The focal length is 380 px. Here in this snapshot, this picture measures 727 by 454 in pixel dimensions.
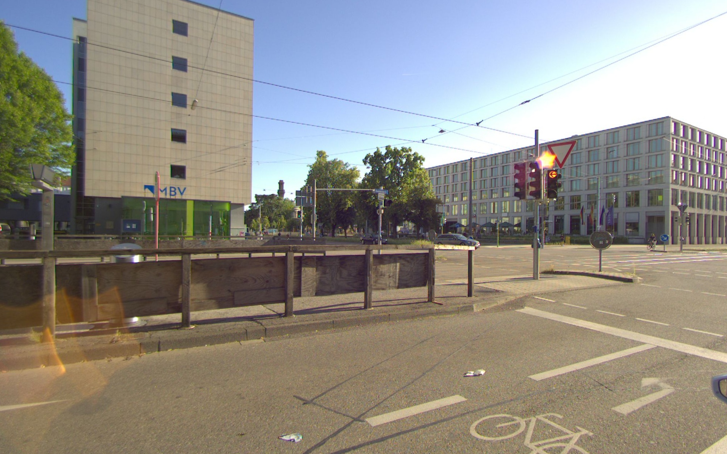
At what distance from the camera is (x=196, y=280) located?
203 inches

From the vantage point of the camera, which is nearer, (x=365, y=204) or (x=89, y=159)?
(x=89, y=159)

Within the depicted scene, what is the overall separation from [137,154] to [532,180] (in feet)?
114

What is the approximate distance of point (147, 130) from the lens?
3460cm

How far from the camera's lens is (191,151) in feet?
120

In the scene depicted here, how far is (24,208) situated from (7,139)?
138ft

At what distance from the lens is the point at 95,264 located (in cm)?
459

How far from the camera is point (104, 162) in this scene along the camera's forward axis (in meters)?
33.0

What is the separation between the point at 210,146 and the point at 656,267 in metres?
36.2

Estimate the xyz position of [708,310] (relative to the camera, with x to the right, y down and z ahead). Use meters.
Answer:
(6.76, 1.57, 7.29)

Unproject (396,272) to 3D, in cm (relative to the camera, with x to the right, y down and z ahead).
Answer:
(60, 79, 683)

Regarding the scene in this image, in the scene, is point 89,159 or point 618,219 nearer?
point 89,159

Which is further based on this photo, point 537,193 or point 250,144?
point 250,144

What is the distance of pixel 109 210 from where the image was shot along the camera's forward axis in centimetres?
3349

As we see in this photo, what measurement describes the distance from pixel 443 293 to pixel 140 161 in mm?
35105

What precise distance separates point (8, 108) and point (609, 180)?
3589 inches

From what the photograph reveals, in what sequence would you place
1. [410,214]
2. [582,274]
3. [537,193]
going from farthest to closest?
[410,214], [582,274], [537,193]

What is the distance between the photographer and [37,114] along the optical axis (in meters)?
26.2

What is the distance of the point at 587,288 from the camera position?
9.54m

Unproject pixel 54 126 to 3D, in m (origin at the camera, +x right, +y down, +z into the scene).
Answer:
(-22.60, -7.05, 27.60)

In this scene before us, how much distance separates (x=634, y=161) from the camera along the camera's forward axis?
74.1 m

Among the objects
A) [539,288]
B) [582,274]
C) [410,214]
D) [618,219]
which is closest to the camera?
[539,288]

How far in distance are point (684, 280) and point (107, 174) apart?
129 ft
